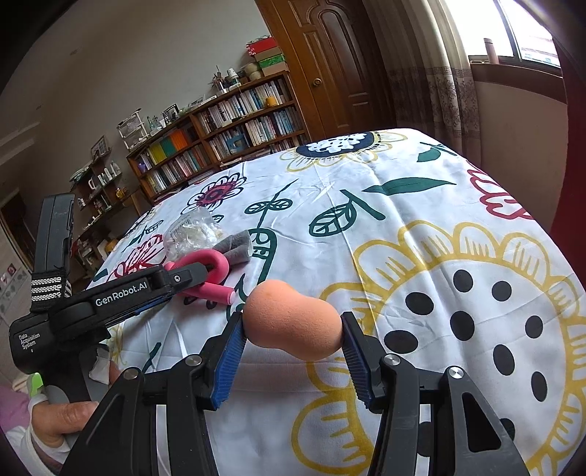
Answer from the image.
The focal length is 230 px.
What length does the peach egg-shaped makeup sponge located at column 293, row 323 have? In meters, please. Approx. 0.050 meters
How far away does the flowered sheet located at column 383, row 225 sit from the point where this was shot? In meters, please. Approx. 0.194 meters
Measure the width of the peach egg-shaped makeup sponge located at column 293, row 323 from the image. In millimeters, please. Approx. 30 millimeters
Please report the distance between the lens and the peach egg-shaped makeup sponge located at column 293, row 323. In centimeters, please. Approx. 10.3 centimeters
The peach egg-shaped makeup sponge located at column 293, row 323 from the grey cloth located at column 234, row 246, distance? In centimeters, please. Approx. 13.6 centimeters
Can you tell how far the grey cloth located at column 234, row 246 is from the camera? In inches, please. Approx. 8.6 inches
